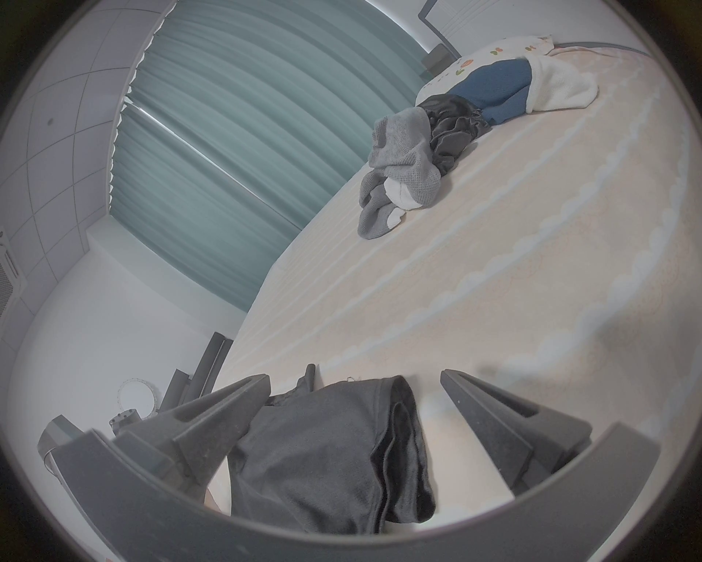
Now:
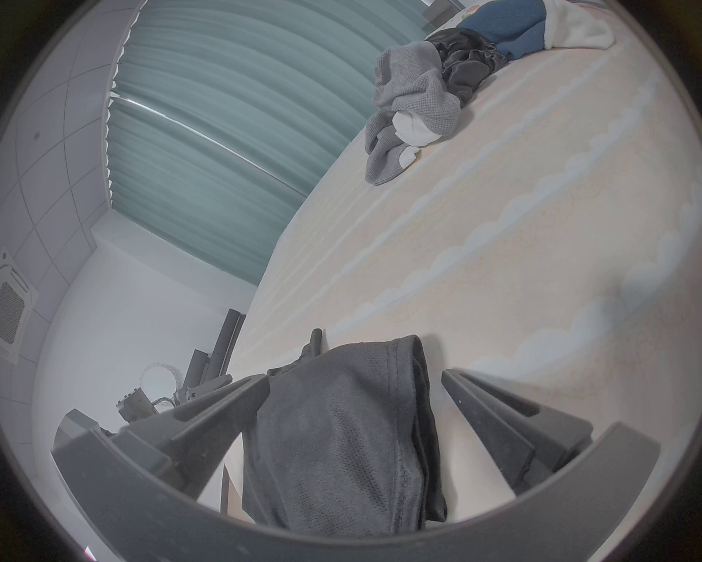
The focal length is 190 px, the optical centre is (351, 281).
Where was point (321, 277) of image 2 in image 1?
[315, 317]
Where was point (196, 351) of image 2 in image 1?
[178, 371]
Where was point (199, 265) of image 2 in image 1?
[188, 285]
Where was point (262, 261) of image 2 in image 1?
[252, 287]
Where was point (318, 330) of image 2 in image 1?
[312, 365]
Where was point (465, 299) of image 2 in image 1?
[425, 349]
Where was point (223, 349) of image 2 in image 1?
[205, 373]
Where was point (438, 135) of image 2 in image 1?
[420, 204]
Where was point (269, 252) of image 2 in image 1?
[259, 279]
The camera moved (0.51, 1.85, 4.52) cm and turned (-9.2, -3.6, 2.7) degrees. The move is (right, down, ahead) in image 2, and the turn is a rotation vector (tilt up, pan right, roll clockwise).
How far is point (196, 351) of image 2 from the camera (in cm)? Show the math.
Match in image 1: (178, 371)
Lens distortion: too large to triangulate
Estimated depth ≈ 169.5 cm
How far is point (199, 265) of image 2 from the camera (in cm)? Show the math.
Match in image 1: (188, 285)
Lens distortion: too large to triangulate
Estimated depth ≈ 208.4 cm
